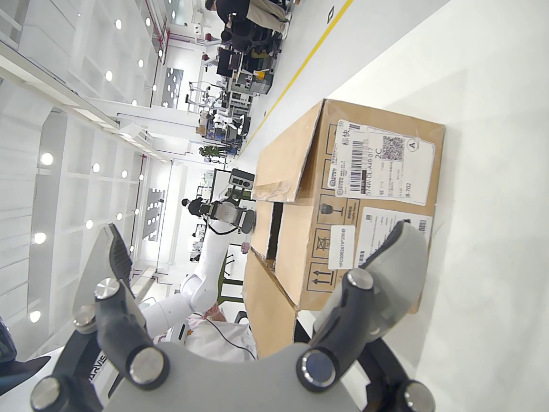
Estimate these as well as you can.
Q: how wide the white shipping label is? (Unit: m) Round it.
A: About 0.08 meters
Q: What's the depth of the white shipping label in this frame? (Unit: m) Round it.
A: About 0.26 meters
